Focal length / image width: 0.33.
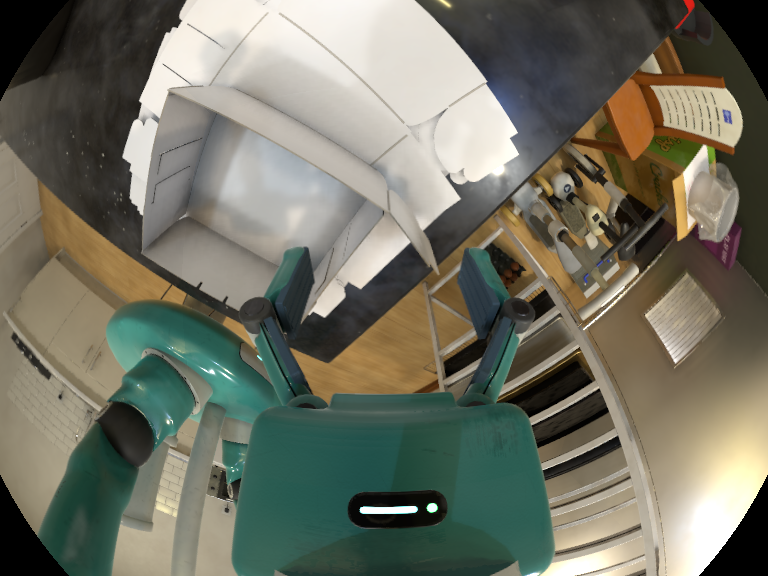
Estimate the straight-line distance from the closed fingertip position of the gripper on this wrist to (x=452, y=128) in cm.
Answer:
11.1

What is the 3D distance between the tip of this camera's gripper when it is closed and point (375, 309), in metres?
0.14

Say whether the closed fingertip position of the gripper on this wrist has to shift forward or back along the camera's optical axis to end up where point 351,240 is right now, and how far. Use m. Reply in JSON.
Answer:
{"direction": "forward", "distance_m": 0.023}

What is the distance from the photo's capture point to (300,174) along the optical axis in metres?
0.17

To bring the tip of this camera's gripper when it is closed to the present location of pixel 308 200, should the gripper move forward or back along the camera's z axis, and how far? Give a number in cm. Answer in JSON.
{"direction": "forward", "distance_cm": 5.0}

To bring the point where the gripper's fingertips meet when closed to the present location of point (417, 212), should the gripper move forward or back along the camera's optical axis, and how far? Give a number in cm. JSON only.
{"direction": "forward", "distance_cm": 5.9}

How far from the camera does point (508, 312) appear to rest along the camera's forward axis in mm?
95

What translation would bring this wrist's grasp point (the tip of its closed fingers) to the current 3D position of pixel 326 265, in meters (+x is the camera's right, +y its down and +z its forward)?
(-0.044, -0.007, 0.050)

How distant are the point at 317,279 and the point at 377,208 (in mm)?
82

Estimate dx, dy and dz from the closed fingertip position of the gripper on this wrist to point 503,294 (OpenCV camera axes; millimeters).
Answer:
(50, 12, -32)

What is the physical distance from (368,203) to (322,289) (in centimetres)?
6.8

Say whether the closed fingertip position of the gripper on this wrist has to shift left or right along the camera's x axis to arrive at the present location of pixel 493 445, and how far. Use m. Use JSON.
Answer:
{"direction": "right", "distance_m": 0.022}

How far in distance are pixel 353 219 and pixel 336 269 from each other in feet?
0.18

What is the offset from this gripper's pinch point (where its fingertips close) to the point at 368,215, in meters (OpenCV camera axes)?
(-0.011, -0.035, 0.018)

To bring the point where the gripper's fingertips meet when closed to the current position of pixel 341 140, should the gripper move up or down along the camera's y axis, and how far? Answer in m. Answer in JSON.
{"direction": "up", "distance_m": 0.093}

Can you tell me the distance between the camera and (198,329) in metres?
0.35

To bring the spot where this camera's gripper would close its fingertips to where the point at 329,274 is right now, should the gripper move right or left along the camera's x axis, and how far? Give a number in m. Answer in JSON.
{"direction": "left", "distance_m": 0.037}

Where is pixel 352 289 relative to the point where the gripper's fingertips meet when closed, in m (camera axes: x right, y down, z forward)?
(-0.033, 0.011, 0.116)

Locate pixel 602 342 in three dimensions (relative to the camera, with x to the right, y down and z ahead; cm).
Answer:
(114.1, 28.5, 98.1)

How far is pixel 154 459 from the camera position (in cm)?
33.8
